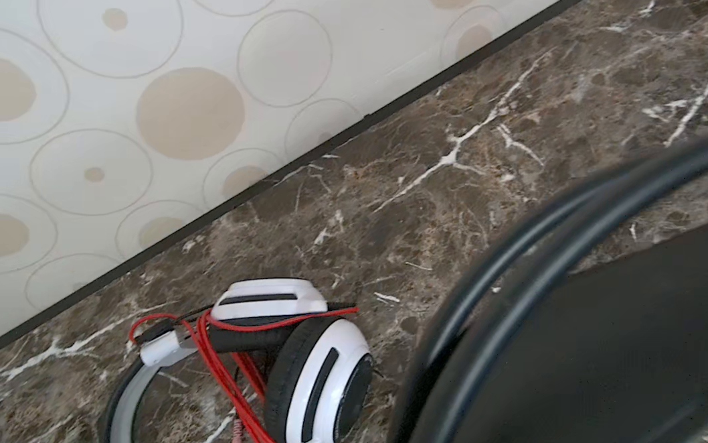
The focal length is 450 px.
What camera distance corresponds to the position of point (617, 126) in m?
0.444

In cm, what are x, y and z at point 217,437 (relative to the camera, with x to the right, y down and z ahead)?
(-12.0, 18.1, 42.2)

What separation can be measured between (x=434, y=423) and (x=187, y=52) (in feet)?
1.453

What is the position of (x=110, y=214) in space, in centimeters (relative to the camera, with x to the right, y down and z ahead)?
(-26.4, -0.7, 52.6)

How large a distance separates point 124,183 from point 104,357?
0.169m

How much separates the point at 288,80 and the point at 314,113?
0.182 feet

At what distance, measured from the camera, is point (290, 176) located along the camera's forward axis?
537mm

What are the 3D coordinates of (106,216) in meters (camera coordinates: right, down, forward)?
(-0.267, -0.005, 0.526)

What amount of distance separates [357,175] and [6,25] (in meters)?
0.316

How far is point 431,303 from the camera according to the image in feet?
1.367

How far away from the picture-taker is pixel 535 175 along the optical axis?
0.446 m

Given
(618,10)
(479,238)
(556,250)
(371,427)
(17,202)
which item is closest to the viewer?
(556,250)

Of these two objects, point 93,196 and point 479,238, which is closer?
point 479,238

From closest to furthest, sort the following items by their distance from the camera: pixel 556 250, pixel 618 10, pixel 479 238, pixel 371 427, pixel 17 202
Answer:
pixel 556 250
pixel 371 427
pixel 479 238
pixel 17 202
pixel 618 10

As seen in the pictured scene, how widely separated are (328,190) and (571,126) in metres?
0.272

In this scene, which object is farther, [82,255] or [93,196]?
[82,255]

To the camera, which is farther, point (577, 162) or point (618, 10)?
point (618, 10)

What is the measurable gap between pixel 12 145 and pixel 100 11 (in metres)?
0.144

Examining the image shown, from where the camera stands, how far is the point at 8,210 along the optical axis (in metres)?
0.475

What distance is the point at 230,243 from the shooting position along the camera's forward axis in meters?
0.518

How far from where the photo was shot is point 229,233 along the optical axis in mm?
523

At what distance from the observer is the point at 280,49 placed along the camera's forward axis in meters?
0.477

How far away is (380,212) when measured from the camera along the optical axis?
48.0 centimetres
